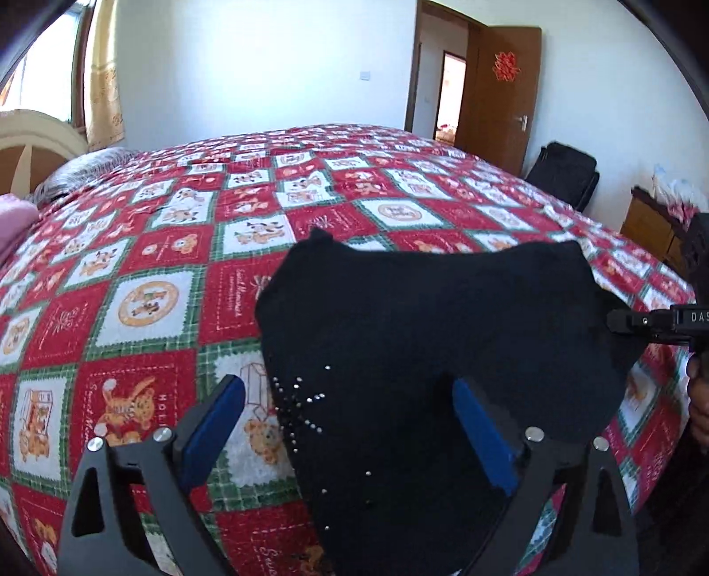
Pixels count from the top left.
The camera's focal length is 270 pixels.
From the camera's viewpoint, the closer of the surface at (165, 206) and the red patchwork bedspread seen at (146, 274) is the red patchwork bedspread seen at (146, 274).
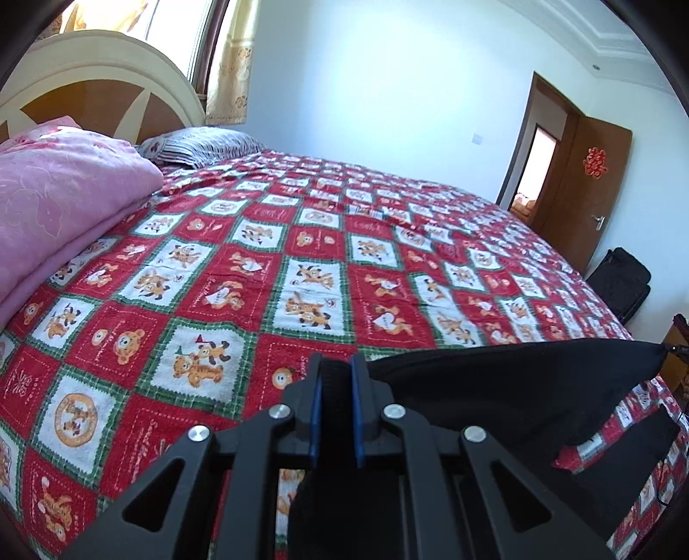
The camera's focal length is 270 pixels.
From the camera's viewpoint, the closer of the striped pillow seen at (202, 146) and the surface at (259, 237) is the surface at (259, 237).
